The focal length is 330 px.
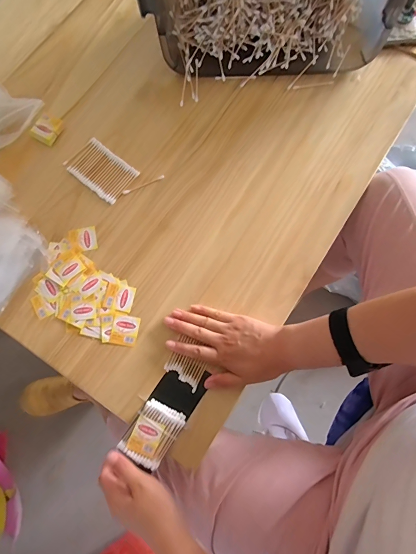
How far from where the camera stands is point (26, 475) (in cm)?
92.9

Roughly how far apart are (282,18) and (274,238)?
36.9 cm

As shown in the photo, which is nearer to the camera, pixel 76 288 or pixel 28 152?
pixel 76 288

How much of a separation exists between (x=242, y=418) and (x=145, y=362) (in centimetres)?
58.6

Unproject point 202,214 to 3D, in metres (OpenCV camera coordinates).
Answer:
(-0.009, -0.102, 0.539)

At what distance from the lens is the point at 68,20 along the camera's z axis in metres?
0.638

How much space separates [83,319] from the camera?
500 mm

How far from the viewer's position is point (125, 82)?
1.928ft

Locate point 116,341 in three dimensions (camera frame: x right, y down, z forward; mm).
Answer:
(-135, 96, 493)

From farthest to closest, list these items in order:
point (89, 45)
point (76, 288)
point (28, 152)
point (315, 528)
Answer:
point (89, 45) → point (28, 152) → point (76, 288) → point (315, 528)

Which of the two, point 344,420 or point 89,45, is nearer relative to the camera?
point 344,420

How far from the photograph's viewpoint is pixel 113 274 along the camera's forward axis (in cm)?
51.9

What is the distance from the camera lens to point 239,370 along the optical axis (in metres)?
0.452

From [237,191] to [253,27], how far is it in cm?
27.5

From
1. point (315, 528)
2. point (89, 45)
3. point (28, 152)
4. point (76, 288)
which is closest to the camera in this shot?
point (315, 528)

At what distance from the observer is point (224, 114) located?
23.08 inches

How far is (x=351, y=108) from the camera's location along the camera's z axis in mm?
590

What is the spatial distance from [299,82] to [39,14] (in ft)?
1.680

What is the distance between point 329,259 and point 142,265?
0.400 metres

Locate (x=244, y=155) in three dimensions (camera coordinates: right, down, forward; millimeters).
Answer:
(63, -207, 569)

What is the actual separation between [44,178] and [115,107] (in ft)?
0.567

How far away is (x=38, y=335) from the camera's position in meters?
0.498

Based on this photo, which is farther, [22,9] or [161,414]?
[22,9]
